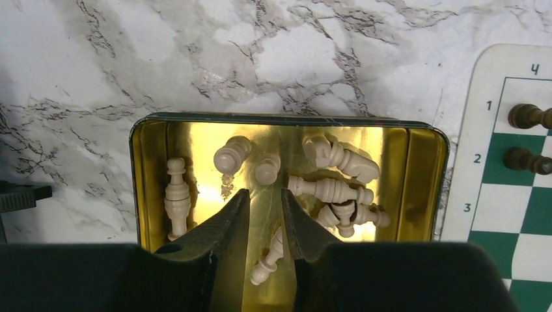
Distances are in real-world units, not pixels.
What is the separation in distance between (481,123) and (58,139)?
0.992 feet

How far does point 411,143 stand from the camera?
0.19 meters

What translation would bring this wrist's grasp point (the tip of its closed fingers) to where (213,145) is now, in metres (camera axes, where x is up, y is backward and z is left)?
(0.028, -0.050, 0.038)

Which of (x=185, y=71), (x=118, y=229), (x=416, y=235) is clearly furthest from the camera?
(x=118, y=229)

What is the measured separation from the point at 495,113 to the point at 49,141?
0.32 m

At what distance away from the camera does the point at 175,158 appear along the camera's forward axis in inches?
7.45

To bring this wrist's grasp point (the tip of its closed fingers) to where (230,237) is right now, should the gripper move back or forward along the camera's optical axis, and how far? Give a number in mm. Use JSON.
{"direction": "back", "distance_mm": 60}

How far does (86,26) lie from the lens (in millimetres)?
188

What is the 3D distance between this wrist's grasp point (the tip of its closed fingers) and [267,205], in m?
0.06

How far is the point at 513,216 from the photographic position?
0.21m

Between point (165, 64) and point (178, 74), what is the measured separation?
11 mm

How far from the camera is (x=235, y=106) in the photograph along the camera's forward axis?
0.643 feet

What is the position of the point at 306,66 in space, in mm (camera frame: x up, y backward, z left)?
(62, -190, -19)

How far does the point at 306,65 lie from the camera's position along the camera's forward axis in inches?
7.46

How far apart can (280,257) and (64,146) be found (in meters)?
0.18

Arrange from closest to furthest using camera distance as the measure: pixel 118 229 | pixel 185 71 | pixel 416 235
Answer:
pixel 416 235
pixel 185 71
pixel 118 229

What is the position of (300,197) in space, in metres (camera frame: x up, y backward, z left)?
(-0.028, -0.203, -0.016)

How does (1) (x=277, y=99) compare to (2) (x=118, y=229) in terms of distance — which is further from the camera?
(2) (x=118, y=229)

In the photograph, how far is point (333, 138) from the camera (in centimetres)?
19.4

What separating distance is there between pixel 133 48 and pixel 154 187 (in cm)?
9.6

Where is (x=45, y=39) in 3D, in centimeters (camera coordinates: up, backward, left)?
(8.2, -19.0, 15.8)

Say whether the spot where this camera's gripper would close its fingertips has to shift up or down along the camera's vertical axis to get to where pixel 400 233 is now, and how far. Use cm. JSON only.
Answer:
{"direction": "down", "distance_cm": 3.5}

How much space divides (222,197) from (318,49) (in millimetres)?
124

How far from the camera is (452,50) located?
7.30 inches

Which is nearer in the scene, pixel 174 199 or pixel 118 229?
pixel 174 199

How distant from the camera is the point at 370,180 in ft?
0.62
